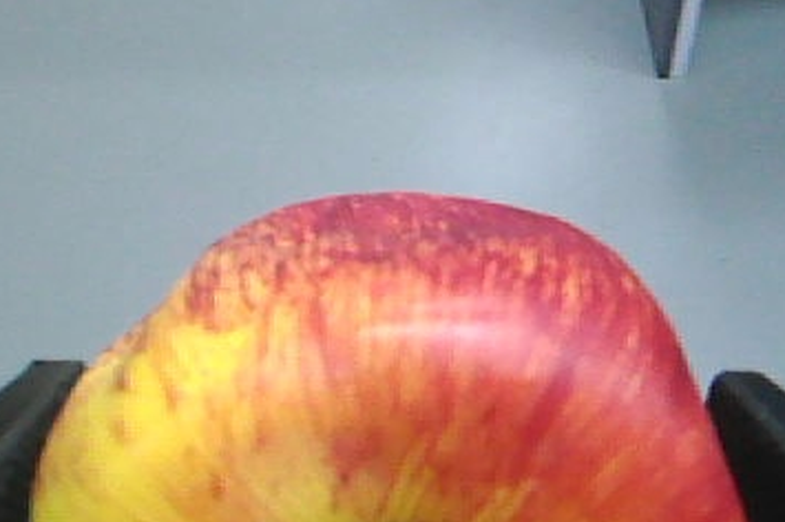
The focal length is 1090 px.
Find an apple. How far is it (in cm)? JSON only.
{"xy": [394, 485], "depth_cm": 9.6}
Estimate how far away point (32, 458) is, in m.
0.110
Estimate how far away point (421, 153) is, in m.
1.362
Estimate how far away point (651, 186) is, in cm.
131.0
